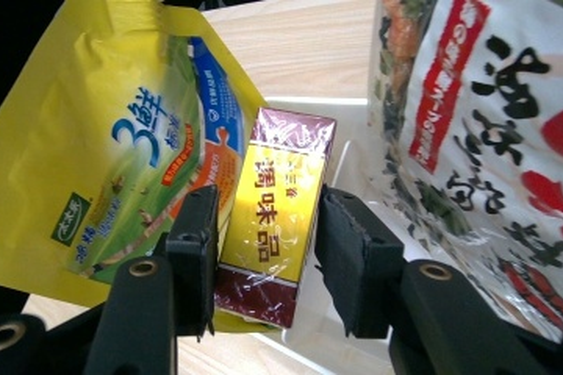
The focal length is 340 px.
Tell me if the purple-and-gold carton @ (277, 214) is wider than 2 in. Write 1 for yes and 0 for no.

0

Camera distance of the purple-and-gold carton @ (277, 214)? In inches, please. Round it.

approximately 4 in

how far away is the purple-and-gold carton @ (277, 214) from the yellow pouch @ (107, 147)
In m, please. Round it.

approximately 0.07 m

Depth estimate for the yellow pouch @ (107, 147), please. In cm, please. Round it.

approximately 13 cm

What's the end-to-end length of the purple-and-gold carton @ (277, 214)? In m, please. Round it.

approximately 0.06 m

